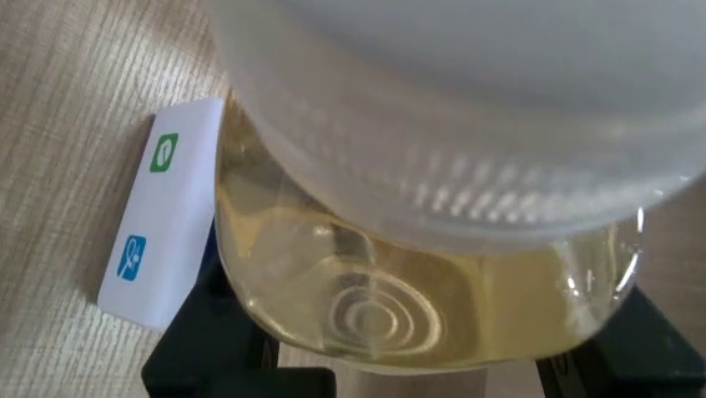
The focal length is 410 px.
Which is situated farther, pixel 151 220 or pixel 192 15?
pixel 192 15

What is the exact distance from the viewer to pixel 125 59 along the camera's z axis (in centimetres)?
17.8

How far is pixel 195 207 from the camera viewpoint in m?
0.144

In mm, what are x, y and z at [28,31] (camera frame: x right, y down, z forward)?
(-123, -63, 153)

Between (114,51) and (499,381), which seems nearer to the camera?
(114,51)

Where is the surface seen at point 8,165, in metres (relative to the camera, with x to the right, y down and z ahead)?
(-0.127, -0.012, 0.149)

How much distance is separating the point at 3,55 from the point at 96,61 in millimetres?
30

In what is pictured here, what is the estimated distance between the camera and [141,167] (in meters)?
0.174

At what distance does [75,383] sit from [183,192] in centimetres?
9.8

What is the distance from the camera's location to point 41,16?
0.511 ft

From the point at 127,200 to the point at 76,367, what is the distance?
7.1cm

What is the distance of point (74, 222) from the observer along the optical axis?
16.5 cm

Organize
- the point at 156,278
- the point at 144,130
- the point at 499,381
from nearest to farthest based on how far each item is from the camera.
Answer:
the point at 156,278 → the point at 144,130 → the point at 499,381

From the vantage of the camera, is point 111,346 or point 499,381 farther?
point 499,381

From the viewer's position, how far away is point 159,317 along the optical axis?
0.471ft

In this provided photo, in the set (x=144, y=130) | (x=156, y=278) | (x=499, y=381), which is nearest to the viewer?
(x=156, y=278)

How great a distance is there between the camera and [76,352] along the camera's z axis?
168 millimetres

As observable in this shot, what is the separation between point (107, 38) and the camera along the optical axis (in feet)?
0.565

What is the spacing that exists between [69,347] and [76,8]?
0.452 ft

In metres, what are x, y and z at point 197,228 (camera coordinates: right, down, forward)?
(-0.054, 0.010, 0.143)

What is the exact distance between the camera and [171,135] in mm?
164

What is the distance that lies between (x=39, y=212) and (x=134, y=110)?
0.056 metres
